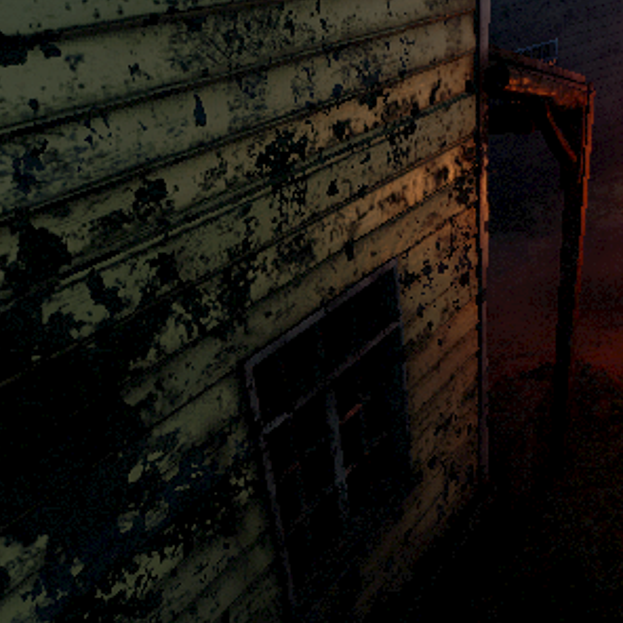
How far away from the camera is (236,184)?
282 centimetres

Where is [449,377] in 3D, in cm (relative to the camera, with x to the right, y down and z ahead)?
(92, 49, 484)

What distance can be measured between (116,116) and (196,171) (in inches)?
16.1

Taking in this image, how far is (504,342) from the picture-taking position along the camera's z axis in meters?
10.8

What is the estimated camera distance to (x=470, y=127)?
464 cm

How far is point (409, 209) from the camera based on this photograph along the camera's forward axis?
411cm

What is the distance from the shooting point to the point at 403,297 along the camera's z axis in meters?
4.15

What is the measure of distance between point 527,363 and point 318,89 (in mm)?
7639

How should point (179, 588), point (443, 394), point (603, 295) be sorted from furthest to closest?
1. point (603, 295)
2. point (443, 394)
3. point (179, 588)

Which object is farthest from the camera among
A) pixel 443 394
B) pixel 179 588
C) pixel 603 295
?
pixel 603 295

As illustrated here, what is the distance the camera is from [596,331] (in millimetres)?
10724

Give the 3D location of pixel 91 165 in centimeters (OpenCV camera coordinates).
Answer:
(-71, -45, 219)

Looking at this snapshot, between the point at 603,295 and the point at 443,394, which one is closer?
the point at 443,394

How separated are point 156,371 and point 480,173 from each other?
10.00ft

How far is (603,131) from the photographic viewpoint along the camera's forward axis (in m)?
19.2

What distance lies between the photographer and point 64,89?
2101 millimetres

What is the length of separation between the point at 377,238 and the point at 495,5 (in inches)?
547

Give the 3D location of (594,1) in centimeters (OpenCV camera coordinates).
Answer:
(610, -663, 1792)

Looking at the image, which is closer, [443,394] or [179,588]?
[179,588]

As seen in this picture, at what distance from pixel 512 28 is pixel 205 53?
50.4 feet

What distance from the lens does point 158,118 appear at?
96.1 inches

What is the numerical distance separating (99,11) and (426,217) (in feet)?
8.14
